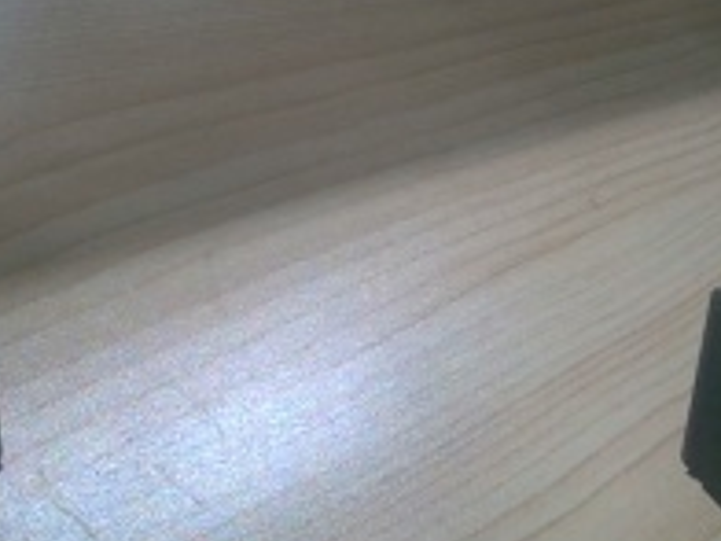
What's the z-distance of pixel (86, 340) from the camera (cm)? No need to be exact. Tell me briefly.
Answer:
The range from the camera to pixel (86, 340) is 10 centimetres.
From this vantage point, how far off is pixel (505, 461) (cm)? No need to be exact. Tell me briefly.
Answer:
Relative to the camera, pixel (505, 461) sits at a depth of 11 centimetres.
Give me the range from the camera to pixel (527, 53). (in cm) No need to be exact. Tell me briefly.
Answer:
The depth of pixel (527, 53) is 20 centimetres.
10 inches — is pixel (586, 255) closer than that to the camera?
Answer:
yes
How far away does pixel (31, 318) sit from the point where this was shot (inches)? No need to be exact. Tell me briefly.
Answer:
The range from the camera to pixel (31, 318) is 4 inches.
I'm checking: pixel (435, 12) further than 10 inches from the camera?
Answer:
no
